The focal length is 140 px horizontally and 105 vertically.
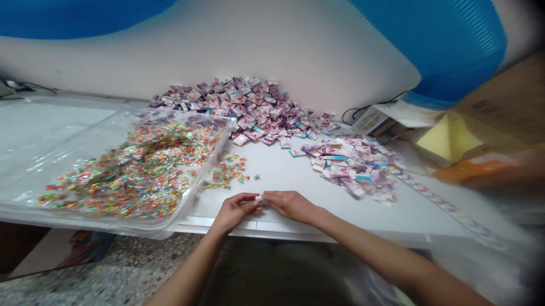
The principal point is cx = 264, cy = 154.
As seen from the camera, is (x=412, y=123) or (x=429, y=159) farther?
(x=429, y=159)

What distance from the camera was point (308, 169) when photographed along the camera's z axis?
503 mm

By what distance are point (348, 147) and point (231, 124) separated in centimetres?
47.7

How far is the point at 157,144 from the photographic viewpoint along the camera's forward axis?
45.1cm

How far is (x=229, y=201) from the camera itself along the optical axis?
315mm

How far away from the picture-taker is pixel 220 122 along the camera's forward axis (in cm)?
56.6

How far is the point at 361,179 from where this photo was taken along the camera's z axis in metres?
0.43

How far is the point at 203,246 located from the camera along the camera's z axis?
244mm

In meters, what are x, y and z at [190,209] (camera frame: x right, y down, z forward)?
(-0.197, 0.192, 0.359)

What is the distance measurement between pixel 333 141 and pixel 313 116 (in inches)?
11.94

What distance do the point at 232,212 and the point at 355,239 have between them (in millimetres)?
245

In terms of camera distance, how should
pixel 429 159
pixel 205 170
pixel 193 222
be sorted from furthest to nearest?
1. pixel 429 159
2. pixel 205 170
3. pixel 193 222

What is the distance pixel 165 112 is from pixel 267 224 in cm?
68.4

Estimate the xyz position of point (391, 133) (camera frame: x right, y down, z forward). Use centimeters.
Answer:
(70.0, -15.6, 74.5)

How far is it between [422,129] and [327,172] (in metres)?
0.60

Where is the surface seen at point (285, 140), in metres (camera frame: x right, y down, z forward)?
(0.089, -0.082, 0.573)

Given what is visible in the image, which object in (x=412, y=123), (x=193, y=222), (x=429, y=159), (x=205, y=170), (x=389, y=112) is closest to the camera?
(x=193, y=222)

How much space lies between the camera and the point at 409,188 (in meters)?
0.49

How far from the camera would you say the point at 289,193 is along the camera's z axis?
0.992ft

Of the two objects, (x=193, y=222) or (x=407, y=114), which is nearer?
(x=193, y=222)

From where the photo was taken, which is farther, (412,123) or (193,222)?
(412,123)

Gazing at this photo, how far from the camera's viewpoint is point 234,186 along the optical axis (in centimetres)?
42.7

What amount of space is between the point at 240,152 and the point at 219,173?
0.14 metres
